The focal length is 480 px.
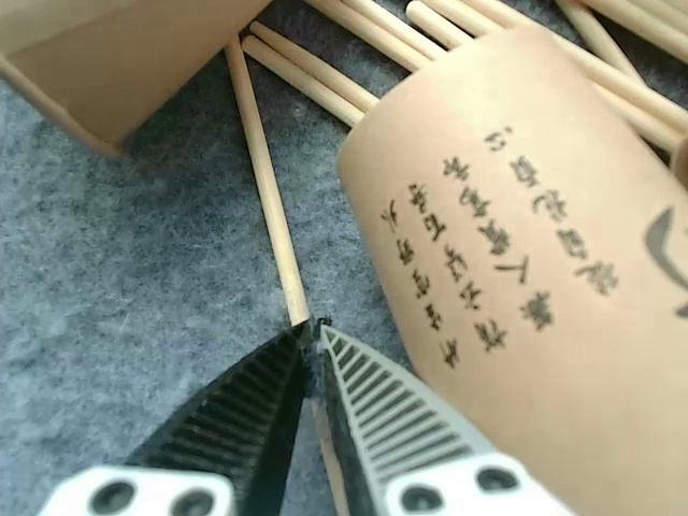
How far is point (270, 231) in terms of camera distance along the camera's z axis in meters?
0.139

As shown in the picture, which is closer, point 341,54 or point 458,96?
point 458,96

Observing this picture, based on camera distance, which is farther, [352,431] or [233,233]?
[233,233]

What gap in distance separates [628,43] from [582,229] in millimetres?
100

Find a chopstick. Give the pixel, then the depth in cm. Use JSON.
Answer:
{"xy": [267, 204], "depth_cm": 13.9}

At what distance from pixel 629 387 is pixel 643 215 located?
2.6 cm

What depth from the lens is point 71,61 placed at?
0.095m

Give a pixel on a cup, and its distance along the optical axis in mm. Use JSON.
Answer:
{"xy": [538, 238], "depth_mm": 76}

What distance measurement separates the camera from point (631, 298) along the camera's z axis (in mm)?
70

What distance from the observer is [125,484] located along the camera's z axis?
0.072 meters

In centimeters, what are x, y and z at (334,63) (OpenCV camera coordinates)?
(-0.2, -5.8, 14.6)

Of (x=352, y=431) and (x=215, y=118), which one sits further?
(x=215, y=118)

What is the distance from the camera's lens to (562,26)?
0.144 m

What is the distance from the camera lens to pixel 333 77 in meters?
0.139

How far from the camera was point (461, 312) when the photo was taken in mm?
82

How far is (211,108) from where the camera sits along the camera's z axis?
0.147 metres

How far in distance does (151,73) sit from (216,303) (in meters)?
0.062

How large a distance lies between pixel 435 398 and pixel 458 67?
5.9 centimetres

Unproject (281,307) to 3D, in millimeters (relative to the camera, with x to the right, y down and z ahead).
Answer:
(-18, 14, 137)
